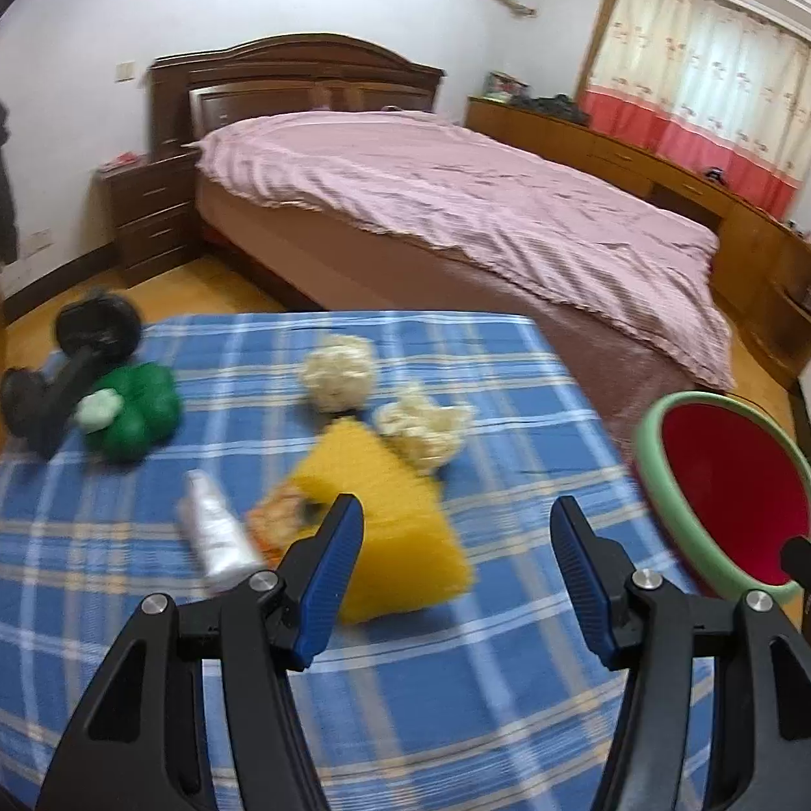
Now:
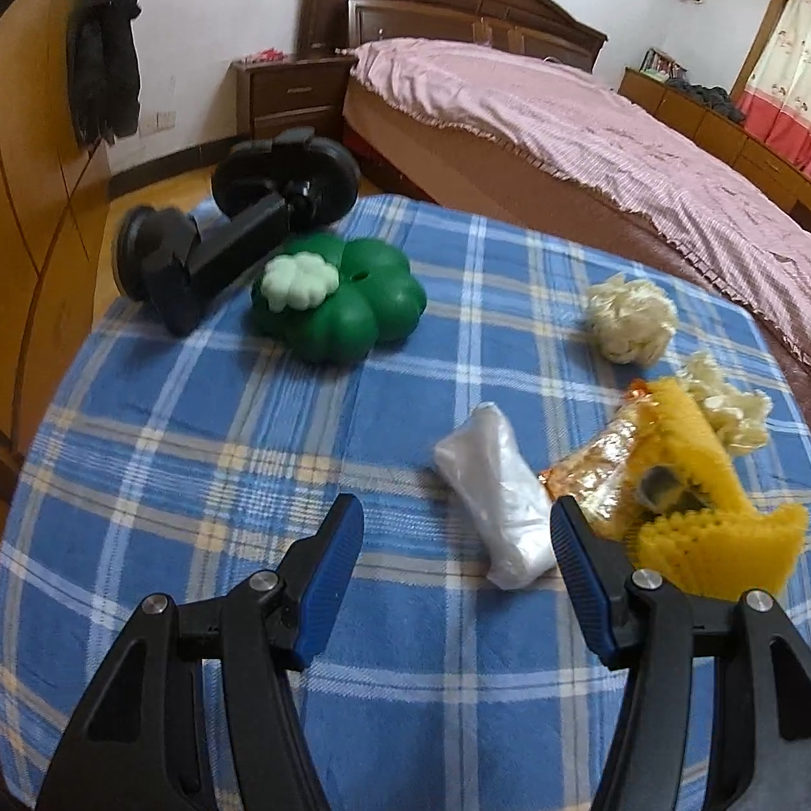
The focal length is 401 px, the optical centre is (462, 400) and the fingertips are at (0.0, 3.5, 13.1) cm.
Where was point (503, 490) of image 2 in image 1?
[199, 526]
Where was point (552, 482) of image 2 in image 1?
[249, 517]
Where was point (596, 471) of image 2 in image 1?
[284, 504]
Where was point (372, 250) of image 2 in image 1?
[150, 373]
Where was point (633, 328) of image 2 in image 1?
[327, 383]
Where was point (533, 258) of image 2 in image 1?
[280, 340]
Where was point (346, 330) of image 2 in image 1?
[128, 437]
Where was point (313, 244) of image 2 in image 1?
[112, 378]
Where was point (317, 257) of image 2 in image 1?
[109, 390]
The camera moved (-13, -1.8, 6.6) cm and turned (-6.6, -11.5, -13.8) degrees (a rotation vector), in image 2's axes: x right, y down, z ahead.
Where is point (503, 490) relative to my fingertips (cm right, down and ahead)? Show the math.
Same point in image 1: (199, 526)
Lens distortion: too large to triangulate
Estimated depth ≈ 14.5 cm
Right of the camera = (x − centre x) × depth ÷ focal length = (503 − 462) × 14.5 ÷ 401 = 1.5 cm
Down from the camera = (y − centre y) × depth ÷ focal length = (490 − 400) × 14.5 ÷ 401 = 3.3 cm
From the fingertips = (right, down, depth) − fingertips = (1.5, 3.3, 14.5) − (0.0, 3.5, 13.1) = (1.5, -0.2, 1.4) cm
Between the fingers? maybe
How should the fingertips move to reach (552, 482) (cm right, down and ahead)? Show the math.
Same point in image 1: (249, 517)
Lens distortion: too large to triangulate
Estimated depth ≈ 16.7 cm
Right of the camera ≈ 3.9 cm
Down from the camera ≈ 3.5 cm
From the fingertips = (right, down, depth) − fingertips = (3.9, 3.5, 16.7) − (0.0, 3.5, 13.1) = (3.9, 0.0, 3.6) cm
Between the fingers? no
